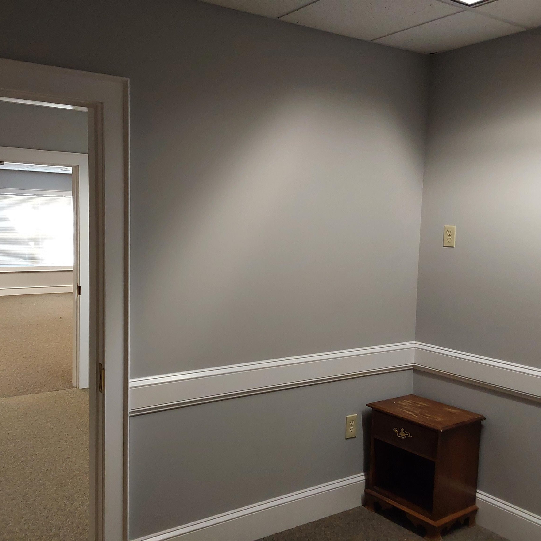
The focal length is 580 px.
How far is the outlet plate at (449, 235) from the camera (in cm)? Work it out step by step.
Edge pixels: (449, 225), (448, 247)
True size: about 11.8 cm
Size in pixels = sqrt((449 - 448)^2 + (247 - 225)^2) = 22 px
Depth = focal length * true size / size in pixels = 580 * 11.8 / 22 = 311.1 cm
